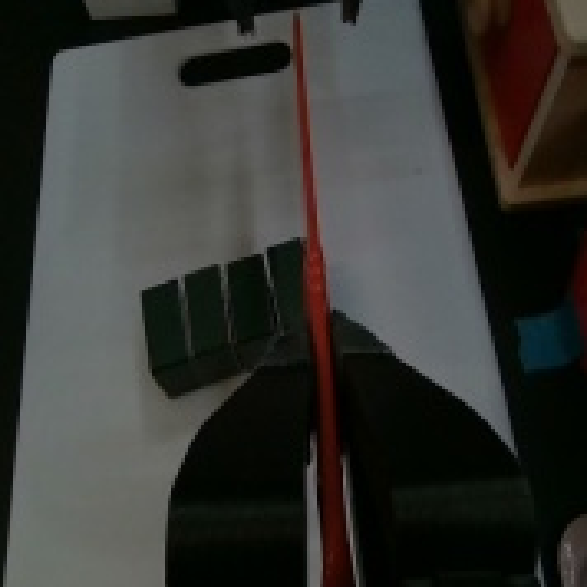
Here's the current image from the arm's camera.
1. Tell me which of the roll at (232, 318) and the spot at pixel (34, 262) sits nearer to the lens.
roll at (232, 318)
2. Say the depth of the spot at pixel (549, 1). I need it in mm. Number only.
240
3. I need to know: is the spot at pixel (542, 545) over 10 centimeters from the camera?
yes
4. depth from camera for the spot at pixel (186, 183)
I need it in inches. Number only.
13.3
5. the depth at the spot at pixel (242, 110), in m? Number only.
0.355
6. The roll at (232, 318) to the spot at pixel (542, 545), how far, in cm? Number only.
17.7
